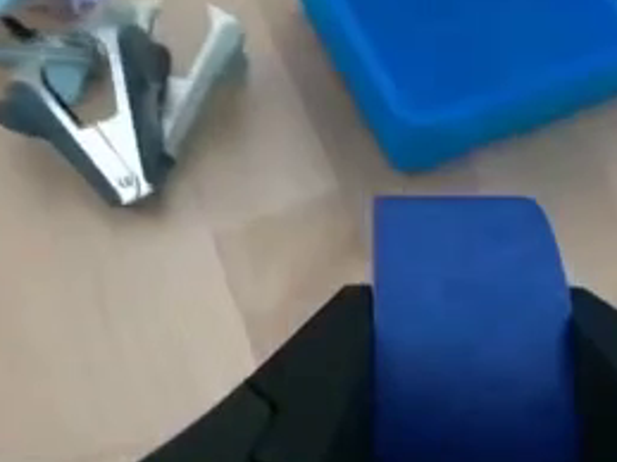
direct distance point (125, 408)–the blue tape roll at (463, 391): 168 millimeters.
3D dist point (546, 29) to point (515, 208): 222 millimeters.
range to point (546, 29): 303 millimeters.
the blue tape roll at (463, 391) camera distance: 88 millimeters.
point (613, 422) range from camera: 77 millimeters.
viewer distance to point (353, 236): 263 millimeters.
